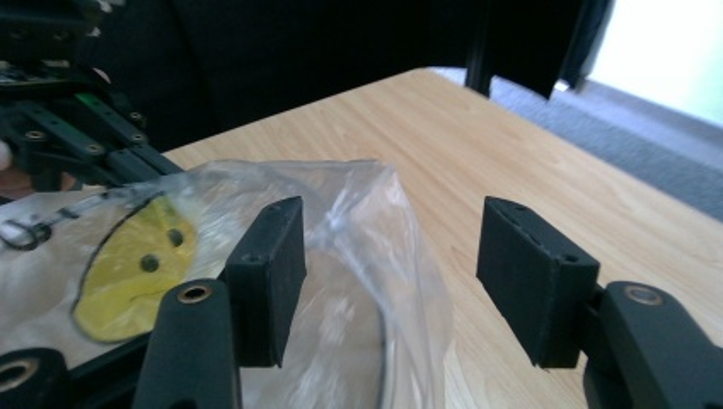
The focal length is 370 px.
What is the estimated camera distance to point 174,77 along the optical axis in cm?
106.2

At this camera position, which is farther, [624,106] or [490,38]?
[624,106]

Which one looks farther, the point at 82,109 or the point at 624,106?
the point at 624,106

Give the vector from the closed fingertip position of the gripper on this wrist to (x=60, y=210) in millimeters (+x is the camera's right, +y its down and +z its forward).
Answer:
(-139, -4, 47)

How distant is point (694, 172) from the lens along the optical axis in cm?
128.4

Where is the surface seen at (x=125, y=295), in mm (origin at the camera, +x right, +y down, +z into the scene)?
(-100, 39, 157)

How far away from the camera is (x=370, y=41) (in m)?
1.313

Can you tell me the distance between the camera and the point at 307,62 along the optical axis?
48.87 inches

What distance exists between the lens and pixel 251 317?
0.071m

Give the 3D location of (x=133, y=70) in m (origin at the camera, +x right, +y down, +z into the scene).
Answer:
(-0.613, -0.361, 0.996)

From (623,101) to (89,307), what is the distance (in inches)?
74.14

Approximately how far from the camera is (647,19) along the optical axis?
134.2 centimetres

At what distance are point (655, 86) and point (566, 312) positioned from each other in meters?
1.796

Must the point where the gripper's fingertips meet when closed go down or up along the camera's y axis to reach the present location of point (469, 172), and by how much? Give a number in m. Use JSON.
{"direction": "up", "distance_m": 0.040}

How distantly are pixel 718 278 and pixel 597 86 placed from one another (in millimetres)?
1607

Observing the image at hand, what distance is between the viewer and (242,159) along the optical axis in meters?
0.451

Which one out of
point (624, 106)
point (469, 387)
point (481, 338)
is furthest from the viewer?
point (624, 106)

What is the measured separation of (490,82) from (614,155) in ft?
1.786

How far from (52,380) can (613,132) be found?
1818 mm

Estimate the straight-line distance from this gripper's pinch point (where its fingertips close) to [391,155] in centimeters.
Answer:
32.6

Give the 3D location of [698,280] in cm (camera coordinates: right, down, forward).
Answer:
(26.0, 5.9, 28.4)

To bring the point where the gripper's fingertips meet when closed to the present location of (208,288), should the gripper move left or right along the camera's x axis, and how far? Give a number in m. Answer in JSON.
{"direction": "left", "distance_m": 0.036}

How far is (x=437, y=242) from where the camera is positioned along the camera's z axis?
332 millimetres

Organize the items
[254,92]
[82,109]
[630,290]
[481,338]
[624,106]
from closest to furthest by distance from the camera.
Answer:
1. [630,290]
2. [82,109]
3. [481,338]
4. [254,92]
5. [624,106]

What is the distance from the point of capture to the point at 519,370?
24.6cm

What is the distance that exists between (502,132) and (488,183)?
3.96 inches
